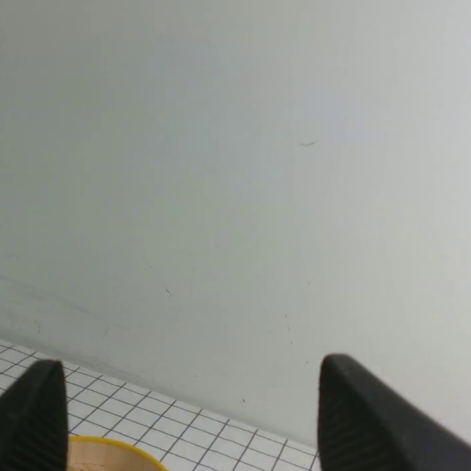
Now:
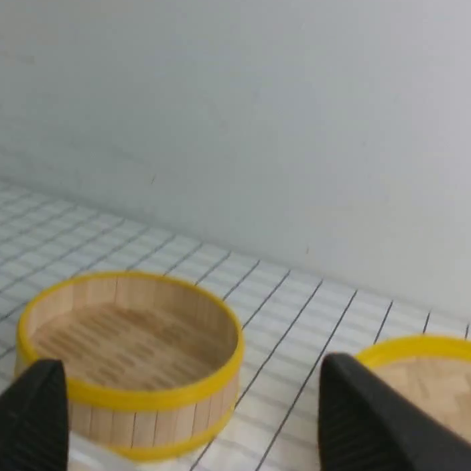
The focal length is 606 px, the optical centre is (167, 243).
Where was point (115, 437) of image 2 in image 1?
out of view
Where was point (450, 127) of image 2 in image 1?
[355, 306]
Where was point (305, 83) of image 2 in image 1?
[236, 260]
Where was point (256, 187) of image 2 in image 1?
[198, 343]
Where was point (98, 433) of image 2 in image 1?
out of view
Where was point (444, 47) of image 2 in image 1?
[346, 243]
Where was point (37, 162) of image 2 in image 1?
[1, 307]
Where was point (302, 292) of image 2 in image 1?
[238, 442]
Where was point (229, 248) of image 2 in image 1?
[175, 394]
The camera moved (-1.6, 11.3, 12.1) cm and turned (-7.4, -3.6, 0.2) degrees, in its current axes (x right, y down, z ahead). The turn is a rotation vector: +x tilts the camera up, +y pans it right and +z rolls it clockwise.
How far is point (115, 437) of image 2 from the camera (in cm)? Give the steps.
Same point in image 1: out of view, so can't triangulate
Depth ≈ 51.0 cm
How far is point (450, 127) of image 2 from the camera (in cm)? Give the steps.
Same point in image 1: (355, 306)
Lens distortion: small
Without the rotation = (355, 306) rotated by (7.4, 3.6, -0.2) degrees = (397, 227)
Shift in y = 227 − 127 = 100 px
Pixels from centre = 227 − 243 = -16 px
Depth = (focal length × move down − pixels from centre × move ahead) / shift = (606 × 11.3 − (-16) × 12.1) / 100 = (6847.8 − (-193.6)) / 100 = 7041.4 / 100 = 70.4 cm
